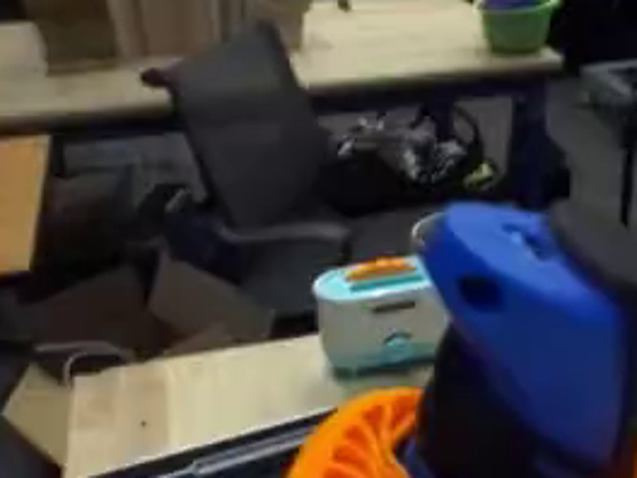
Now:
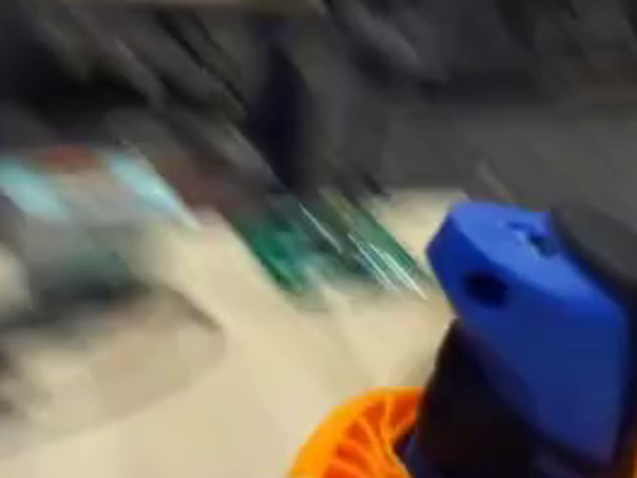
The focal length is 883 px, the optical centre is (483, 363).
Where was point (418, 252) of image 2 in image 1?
out of view
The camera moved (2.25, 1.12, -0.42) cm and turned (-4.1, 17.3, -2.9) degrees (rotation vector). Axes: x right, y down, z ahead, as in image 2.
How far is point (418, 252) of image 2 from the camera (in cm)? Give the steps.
Match in image 1: out of view, so can't triangulate
Depth ≈ 95.8 cm
